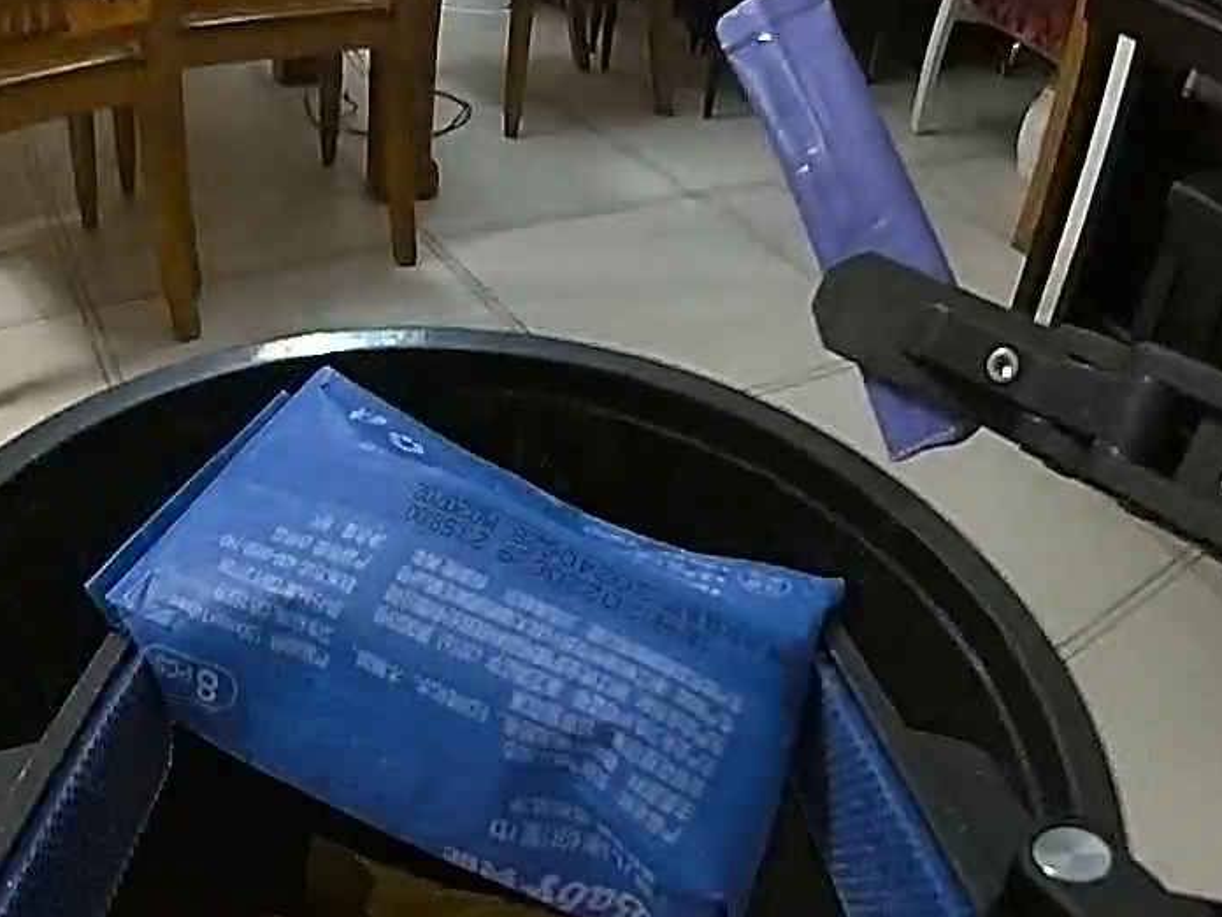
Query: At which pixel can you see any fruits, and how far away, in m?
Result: I can't see the fruits here.
Query: Ignore everything else; how wide is the blue tissue packet at (480, 642)? Measure in m.
Result: about 0.041 m
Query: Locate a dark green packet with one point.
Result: I can't spot any dark green packet.
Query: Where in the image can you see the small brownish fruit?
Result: The camera can't see the small brownish fruit from here.
